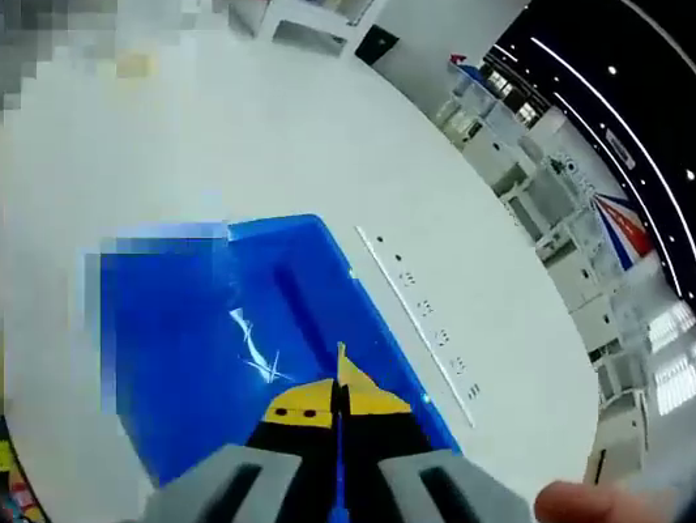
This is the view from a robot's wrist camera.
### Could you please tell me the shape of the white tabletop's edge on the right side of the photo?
Curved

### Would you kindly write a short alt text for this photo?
Gripper above a blue container on a white table

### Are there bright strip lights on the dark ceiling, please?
Yes, there are.

### From this vantage point, how far off is point 289,54? A rough figure will do.
62 centimeters

### which is nearer, the smooth blue box @ 196,326 or point 308,348
The smooth blue box @ 196,326

### Which is closest to the camera between point 342,93 and point 210,151?
Point 210,151

